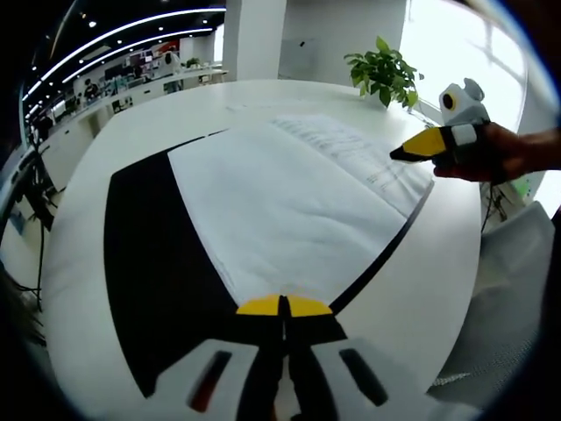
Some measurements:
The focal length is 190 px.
From the camera's viewpoint, the farther of the blank page at (280, 211) and the printed page at (342, 141) is the printed page.
The camera sees the spot at pixel (237, 204) at a depth of 18.0 centimetres.
Comparing how far the potted plant at (386, 71) and the black folder at (150, 264) are from the camera, the farther is the potted plant.
Between the spot at pixel (230, 80) and the spot at pixel (367, 113), the one more in the foreground is the spot at pixel (367, 113).
For the spot at pixel (339, 283) versus the spot at pixel (384, 177), the deeper object is the spot at pixel (384, 177).
The segment joining the blank page at (280, 211) and the printed page at (342, 141) has a length of 20.3 centimetres.
Measured in 3D, the distance from the black folder at (150, 264) to the potted plant at (386, 71) is 99.0 centimetres.
The distance separating the spot at pixel (237, 204) and the spot at pixel (275, 108) is roughly 36.5 centimetres.
